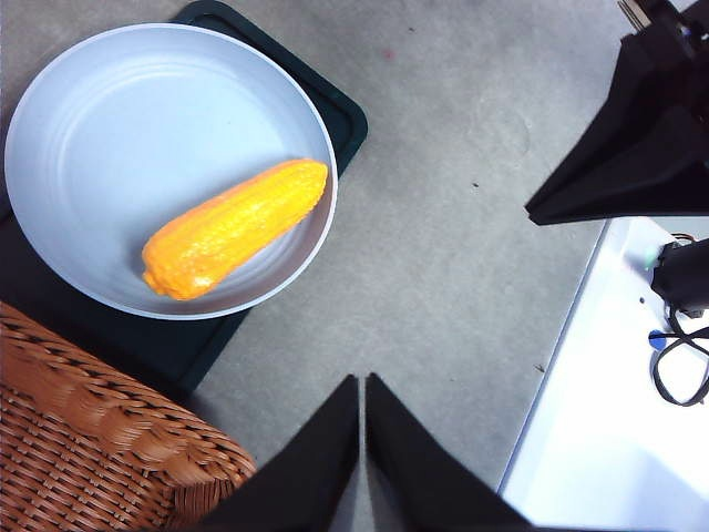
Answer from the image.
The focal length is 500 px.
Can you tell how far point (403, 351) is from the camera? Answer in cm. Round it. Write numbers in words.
Thirty-eight centimetres.
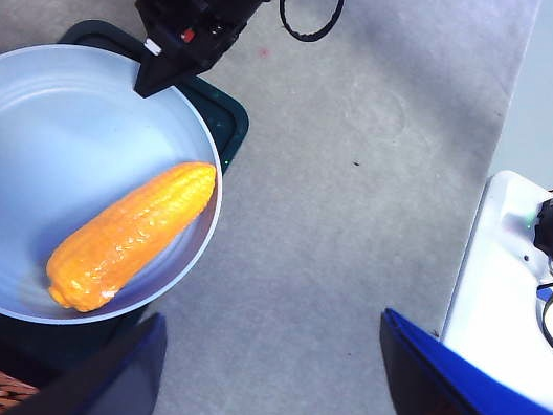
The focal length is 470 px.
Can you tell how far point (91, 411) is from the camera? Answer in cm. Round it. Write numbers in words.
Eight centimetres.
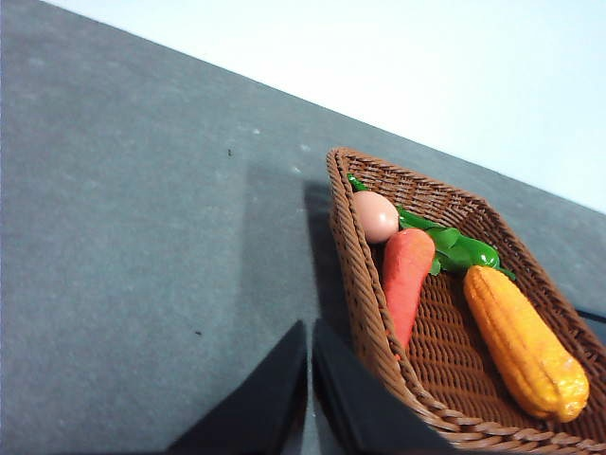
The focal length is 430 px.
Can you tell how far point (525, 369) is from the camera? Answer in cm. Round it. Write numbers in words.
Twenty-eight centimetres.
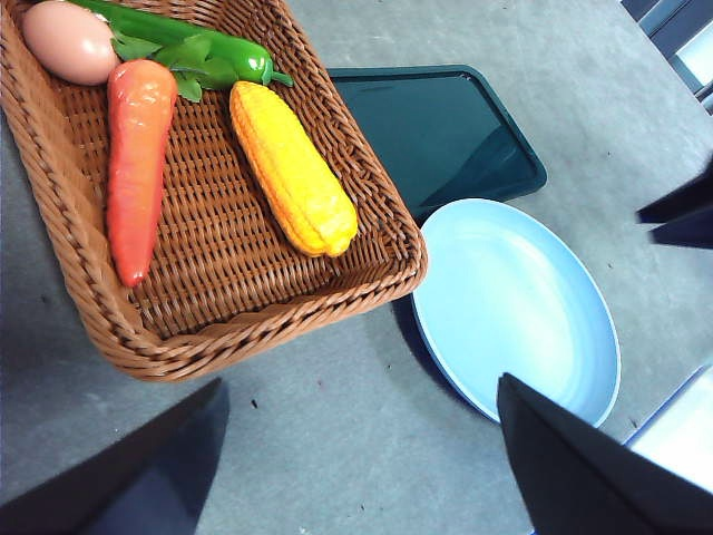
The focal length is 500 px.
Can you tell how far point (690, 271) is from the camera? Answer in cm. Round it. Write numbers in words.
Fifty-nine centimetres.
